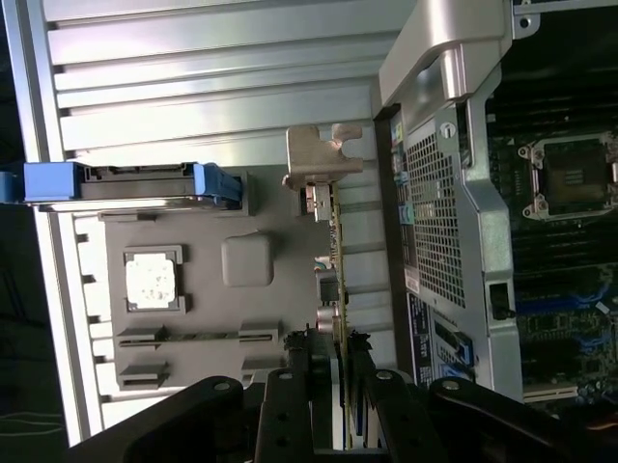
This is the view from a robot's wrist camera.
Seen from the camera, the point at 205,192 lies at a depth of 0.201 m.
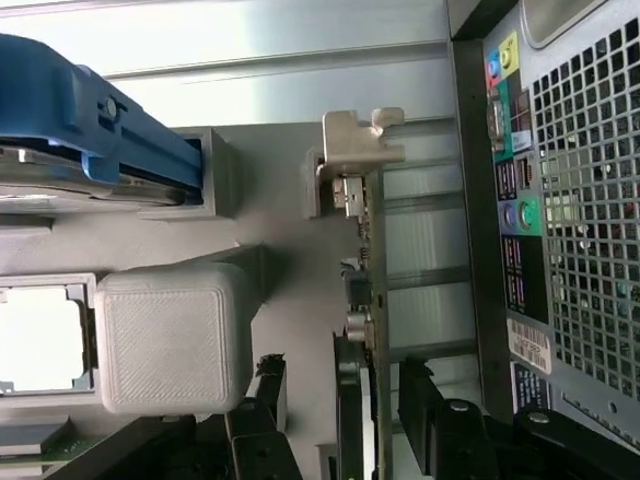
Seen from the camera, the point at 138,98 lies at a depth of 0.225 m.
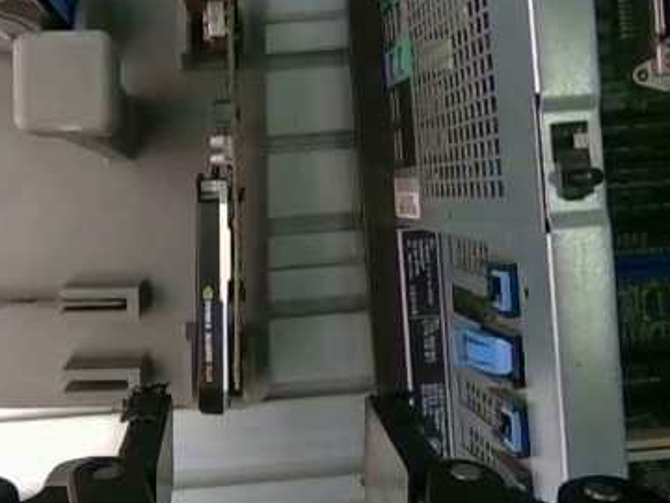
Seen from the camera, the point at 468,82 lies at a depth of 0.241 m.
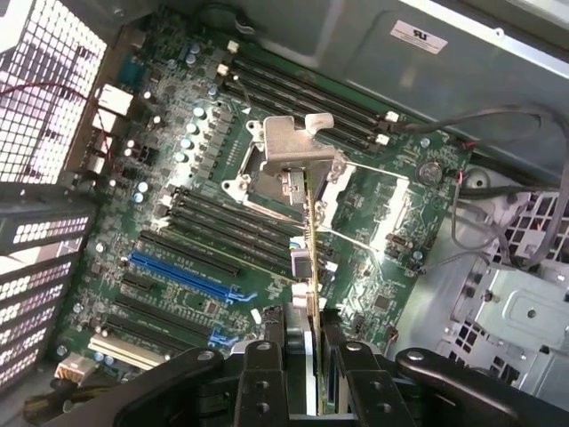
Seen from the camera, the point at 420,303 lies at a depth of 0.333 m.
